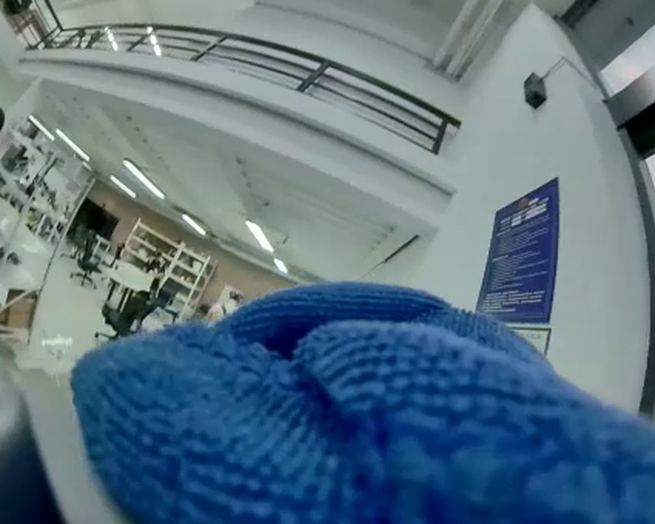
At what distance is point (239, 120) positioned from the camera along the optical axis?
4.817ft

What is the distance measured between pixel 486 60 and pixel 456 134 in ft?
3.963

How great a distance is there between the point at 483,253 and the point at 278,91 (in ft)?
5.409

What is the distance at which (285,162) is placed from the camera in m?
1.492

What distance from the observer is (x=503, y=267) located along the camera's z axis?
602 millimetres

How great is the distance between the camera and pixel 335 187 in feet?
4.903

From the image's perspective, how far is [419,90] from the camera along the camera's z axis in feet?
6.828

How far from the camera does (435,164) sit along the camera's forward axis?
136.2cm

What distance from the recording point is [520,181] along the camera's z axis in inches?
25.73

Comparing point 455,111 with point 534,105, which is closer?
point 534,105

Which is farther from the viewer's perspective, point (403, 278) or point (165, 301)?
point (165, 301)

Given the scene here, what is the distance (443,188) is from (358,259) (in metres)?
2.243

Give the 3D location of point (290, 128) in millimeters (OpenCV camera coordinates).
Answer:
(-275, -884, 1463)

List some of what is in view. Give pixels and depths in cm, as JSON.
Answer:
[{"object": "blue poster", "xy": [523, 247], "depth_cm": 54.0}, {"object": "wall", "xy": [566, 148], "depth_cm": 44.3}]

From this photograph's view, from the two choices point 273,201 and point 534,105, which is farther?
point 273,201

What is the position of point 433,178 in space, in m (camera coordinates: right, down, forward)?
(0.673, -0.555, 1.352)

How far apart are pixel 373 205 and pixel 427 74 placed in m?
2.191

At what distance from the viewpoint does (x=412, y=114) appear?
1.843 m
